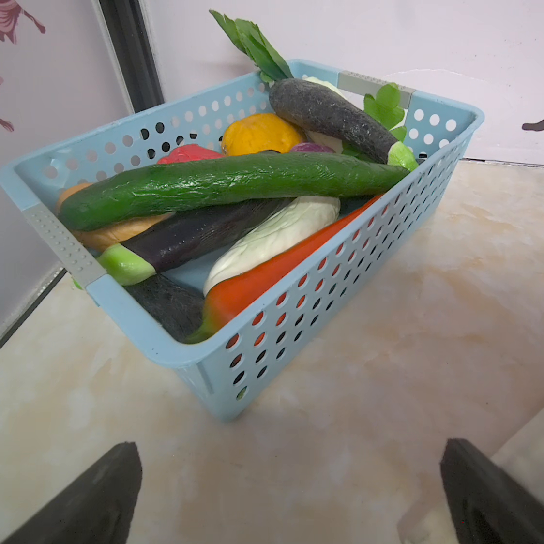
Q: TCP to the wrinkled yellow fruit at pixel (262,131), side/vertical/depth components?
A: Left by 20 millimetres, up by 65 millimetres, forward by 263 millimetres.
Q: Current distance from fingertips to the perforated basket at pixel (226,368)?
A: 57 millimetres.
